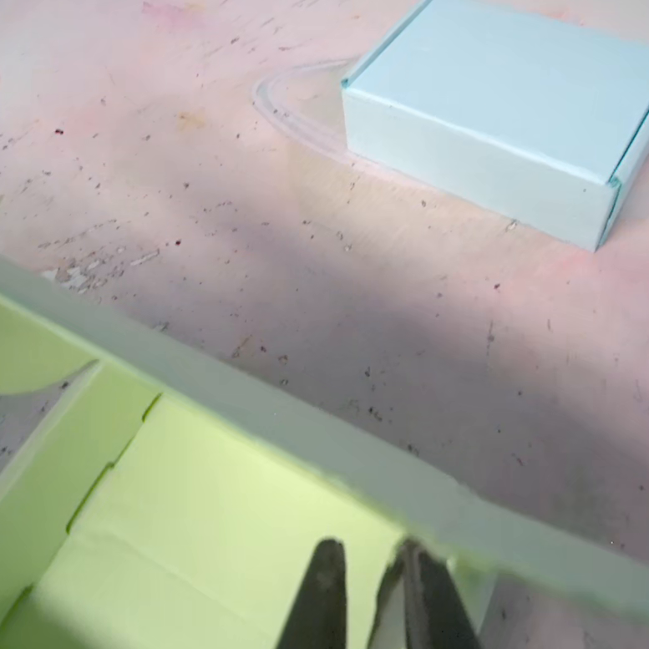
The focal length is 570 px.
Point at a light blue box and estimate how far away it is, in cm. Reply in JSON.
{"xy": [511, 105], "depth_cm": 28.2}
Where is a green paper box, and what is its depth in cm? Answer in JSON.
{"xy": [104, 600], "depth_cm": 20.7}
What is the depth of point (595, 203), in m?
0.257
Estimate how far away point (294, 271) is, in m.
0.290
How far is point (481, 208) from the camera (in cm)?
30.0
